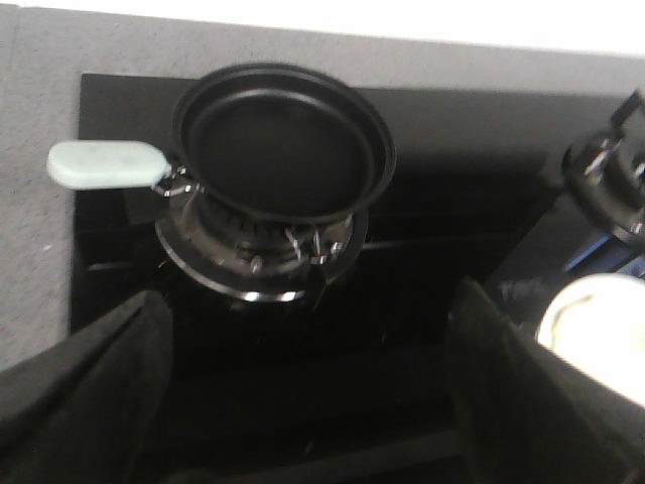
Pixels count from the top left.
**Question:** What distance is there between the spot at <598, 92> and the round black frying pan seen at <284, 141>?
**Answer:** 52.4 centimeters

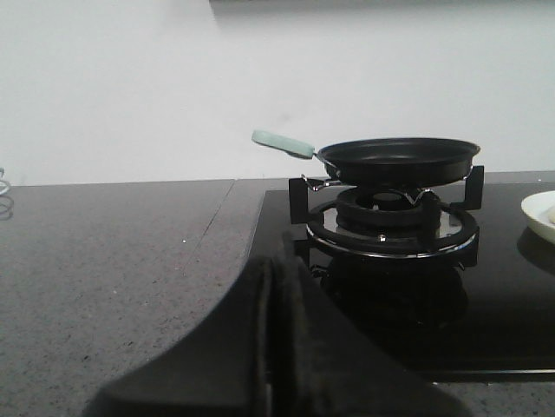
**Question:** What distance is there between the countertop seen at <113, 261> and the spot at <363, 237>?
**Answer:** 25.3 centimeters

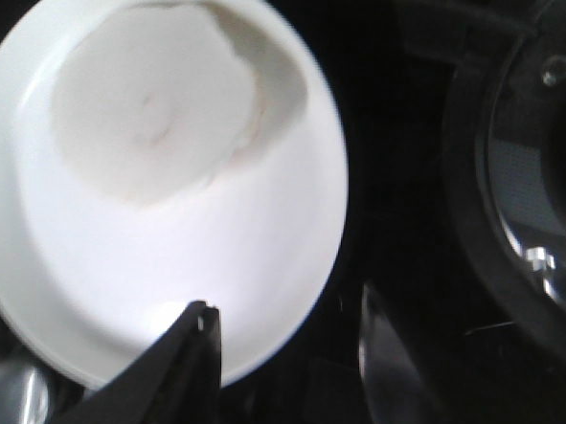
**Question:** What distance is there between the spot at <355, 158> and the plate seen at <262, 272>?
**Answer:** 6.2 centimeters

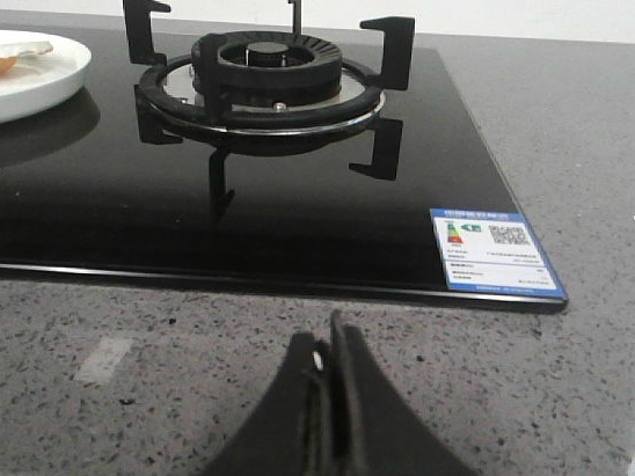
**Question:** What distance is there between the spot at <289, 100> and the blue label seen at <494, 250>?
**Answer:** 18.7 centimeters

